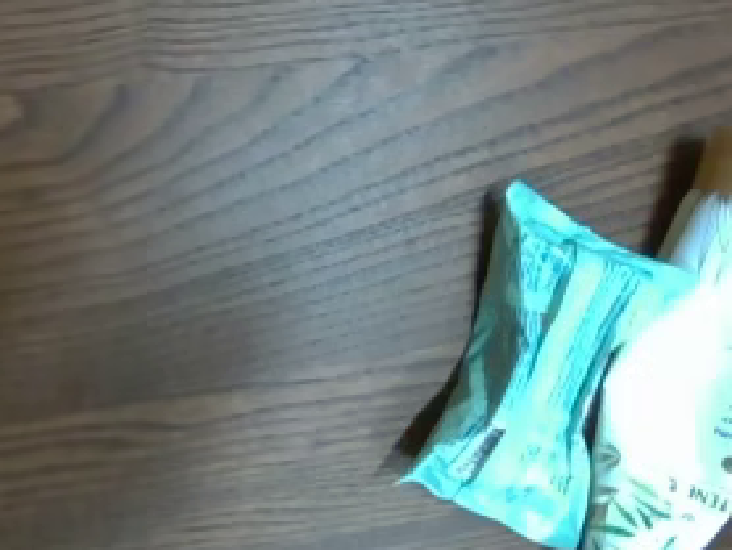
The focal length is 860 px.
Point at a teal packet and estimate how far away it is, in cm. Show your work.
Pixel: (575, 290)
Opposite edges: (480, 511), (600, 236)
Apparent span = √((600 - 480)² + (511 - 236)²) = 300 px
Real span ≈ 11.7 cm
Distance from the camera = focal length · real span / apparent span = 860 · 11.7 / 300 = 33.5 cm
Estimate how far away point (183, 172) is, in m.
0.332
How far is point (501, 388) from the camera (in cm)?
33.6
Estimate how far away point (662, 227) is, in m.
0.366
